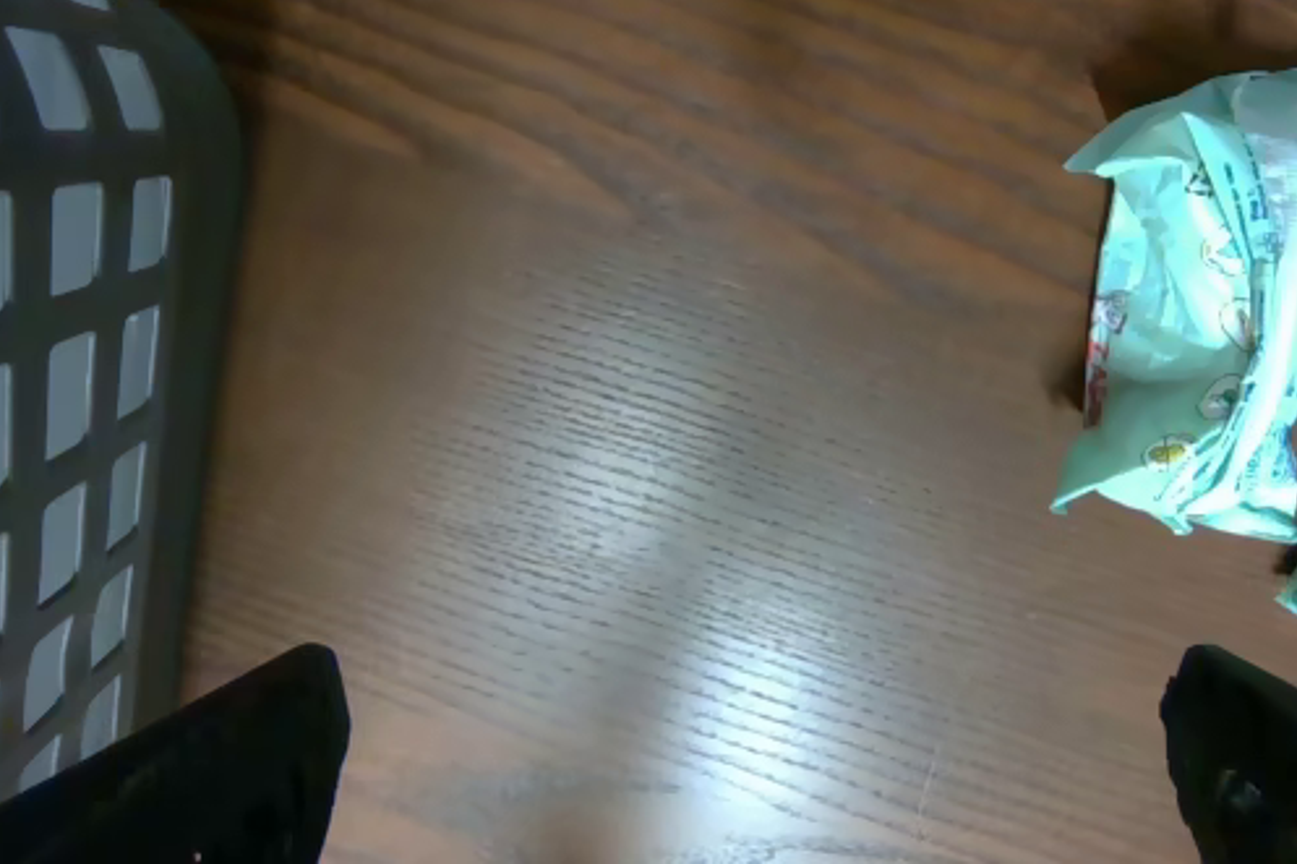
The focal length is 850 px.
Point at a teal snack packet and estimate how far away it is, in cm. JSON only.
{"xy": [1240, 163], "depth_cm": 18.2}
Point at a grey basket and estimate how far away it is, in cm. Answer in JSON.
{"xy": [74, 137], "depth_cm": 15.9}
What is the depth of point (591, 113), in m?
0.226
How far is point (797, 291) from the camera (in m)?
0.237
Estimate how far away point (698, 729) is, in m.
0.282
